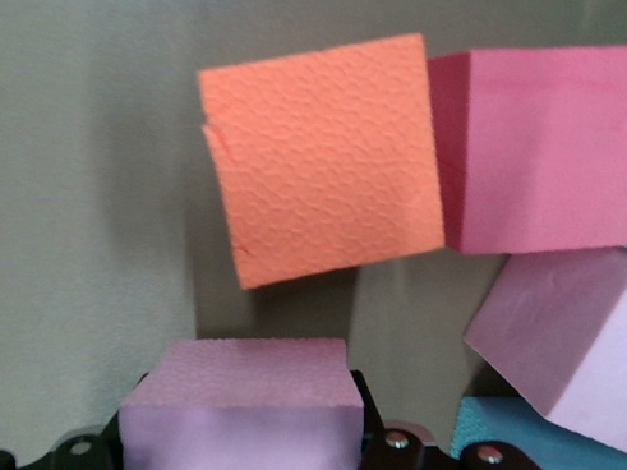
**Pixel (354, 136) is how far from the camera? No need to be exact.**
Around 127 millimeters.

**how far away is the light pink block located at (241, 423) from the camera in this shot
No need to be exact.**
Around 113 millimeters.

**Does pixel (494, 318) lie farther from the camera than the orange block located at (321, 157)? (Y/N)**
Y.

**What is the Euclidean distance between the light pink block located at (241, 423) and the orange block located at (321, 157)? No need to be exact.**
Around 67 millimeters.

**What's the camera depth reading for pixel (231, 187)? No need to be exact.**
Around 125 millimeters.

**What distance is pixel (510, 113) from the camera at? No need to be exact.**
Around 138 millimeters.

